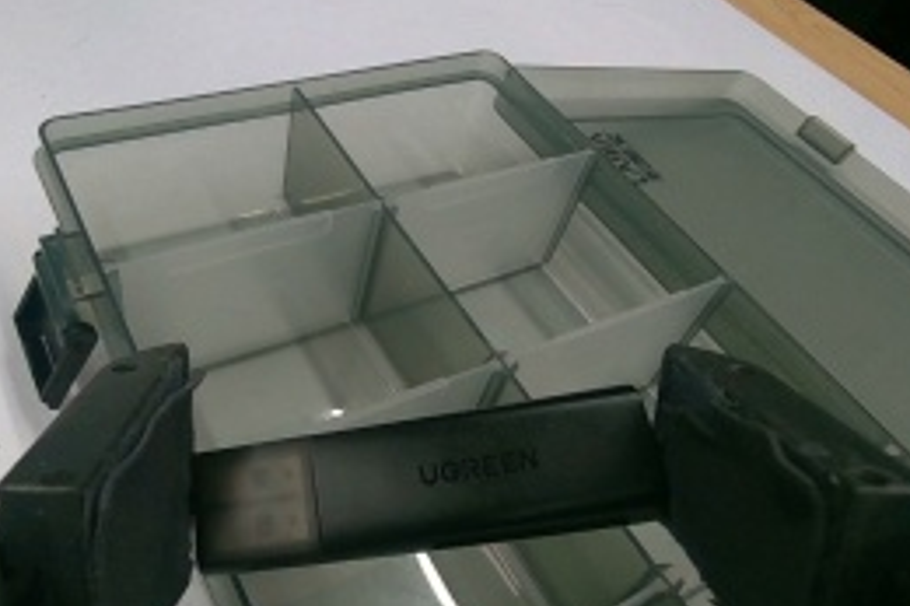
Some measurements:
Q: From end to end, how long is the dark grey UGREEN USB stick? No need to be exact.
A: 5 centimetres.
